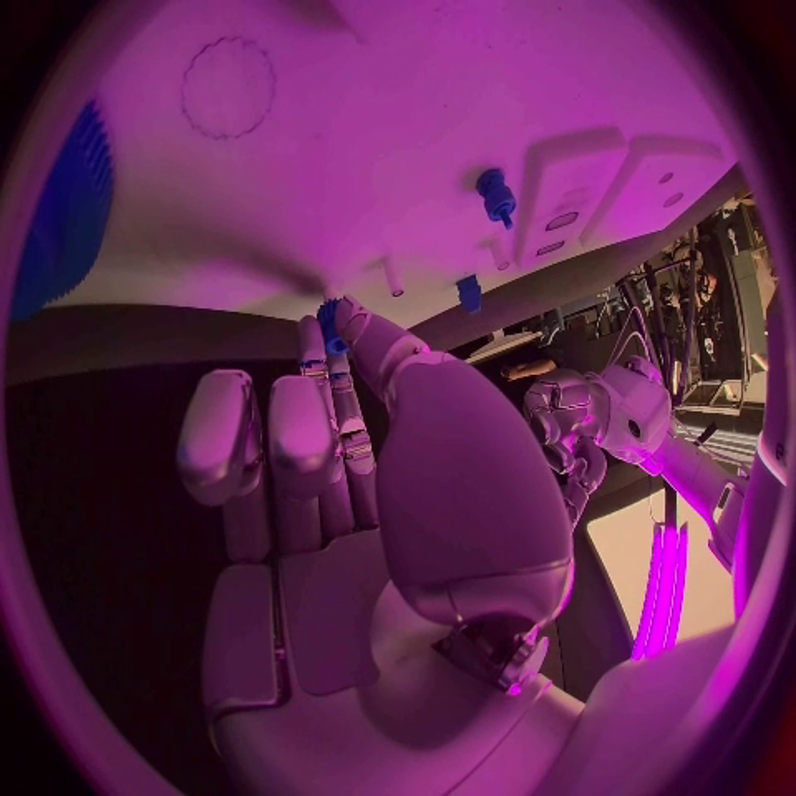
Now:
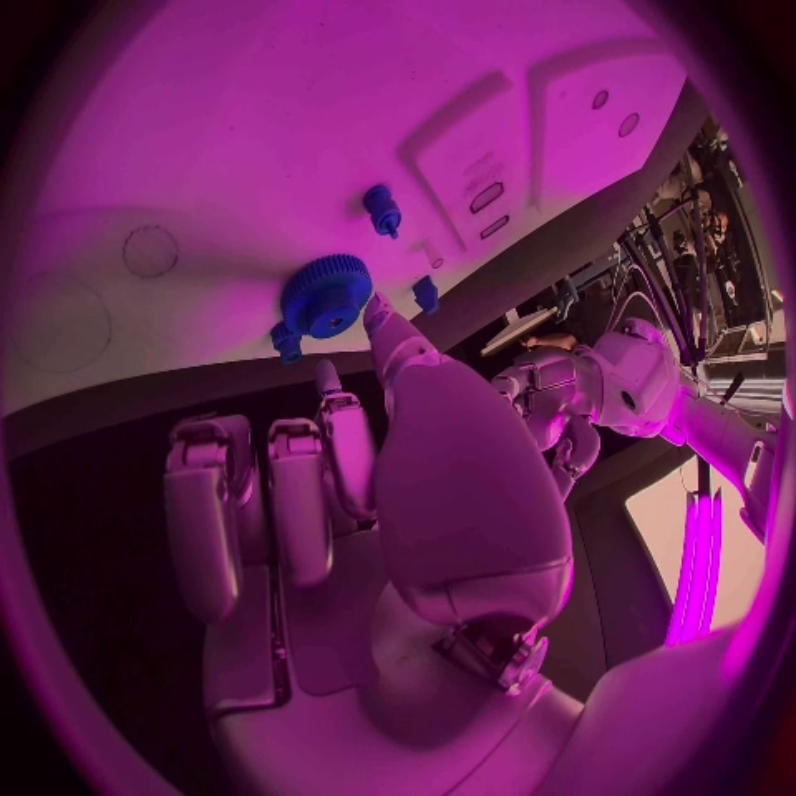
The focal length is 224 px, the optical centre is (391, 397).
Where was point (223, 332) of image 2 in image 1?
[260, 272]
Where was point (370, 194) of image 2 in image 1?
[488, 177]
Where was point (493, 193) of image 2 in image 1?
[567, 219]
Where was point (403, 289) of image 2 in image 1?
[448, 282]
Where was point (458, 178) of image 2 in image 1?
[557, 197]
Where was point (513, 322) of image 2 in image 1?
[498, 339]
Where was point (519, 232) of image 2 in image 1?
[558, 258]
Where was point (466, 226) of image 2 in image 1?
[533, 240]
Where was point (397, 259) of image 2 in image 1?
[464, 250]
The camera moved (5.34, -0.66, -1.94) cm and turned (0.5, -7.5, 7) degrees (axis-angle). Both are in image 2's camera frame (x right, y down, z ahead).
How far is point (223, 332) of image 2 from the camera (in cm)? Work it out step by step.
Same point in image 1: (260, 272)
Lens distortion: too large to triangulate
Depth ~ 12.0 cm
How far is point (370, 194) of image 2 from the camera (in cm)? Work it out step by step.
Same point in image 1: (488, 177)
Lens distortion: too large to triangulate
Depth ~ 8.9 cm
